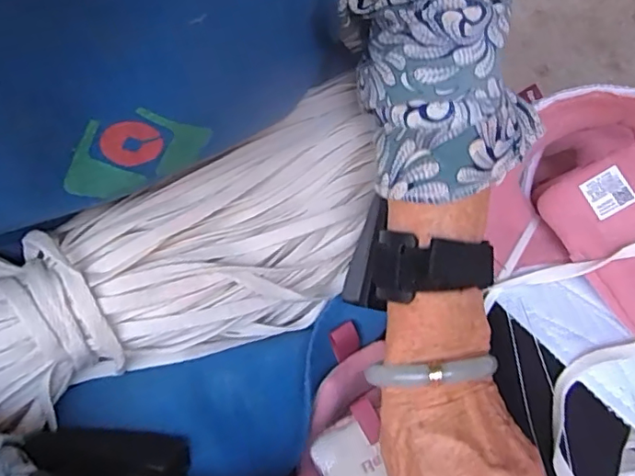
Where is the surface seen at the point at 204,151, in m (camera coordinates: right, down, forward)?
(-0.055, -0.046, 0.292)

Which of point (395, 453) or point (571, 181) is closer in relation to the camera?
point (395, 453)

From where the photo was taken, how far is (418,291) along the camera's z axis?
265mm

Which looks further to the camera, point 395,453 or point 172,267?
point 172,267

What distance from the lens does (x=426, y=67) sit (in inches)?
9.97

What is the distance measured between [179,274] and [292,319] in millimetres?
87

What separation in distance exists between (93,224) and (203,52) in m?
0.14

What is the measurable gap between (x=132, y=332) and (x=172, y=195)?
7.4cm

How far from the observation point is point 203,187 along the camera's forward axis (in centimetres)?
32.2

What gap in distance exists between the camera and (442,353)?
0.27m

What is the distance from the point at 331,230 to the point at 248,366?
97 millimetres

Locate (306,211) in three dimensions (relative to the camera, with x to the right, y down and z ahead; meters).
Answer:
(-0.004, -0.017, 0.331)

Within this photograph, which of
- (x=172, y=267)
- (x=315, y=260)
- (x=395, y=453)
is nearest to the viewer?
(x=395, y=453)

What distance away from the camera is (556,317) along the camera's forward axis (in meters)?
0.30

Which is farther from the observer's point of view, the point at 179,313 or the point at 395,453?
the point at 179,313

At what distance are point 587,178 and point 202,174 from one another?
9.22 inches

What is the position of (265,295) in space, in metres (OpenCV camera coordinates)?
(-0.026, 0.031, 0.323)

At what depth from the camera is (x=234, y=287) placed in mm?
319

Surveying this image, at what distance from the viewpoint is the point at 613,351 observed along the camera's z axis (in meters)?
0.28

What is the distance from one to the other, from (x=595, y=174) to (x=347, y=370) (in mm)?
202

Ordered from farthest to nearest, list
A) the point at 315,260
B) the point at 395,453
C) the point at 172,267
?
the point at 315,260
the point at 172,267
the point at 395,453

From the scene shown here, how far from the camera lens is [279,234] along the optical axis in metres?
0.33

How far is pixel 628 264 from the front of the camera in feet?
1.01
